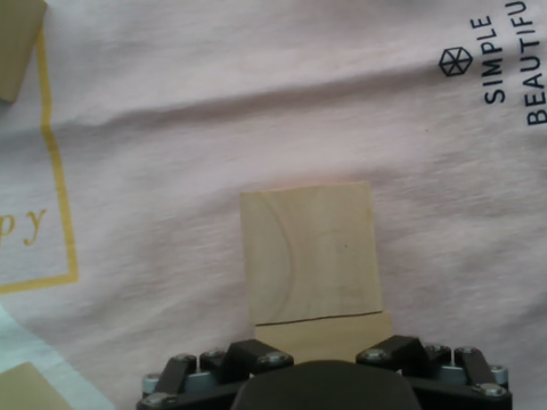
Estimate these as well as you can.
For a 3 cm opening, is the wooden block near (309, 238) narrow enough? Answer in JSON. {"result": false}
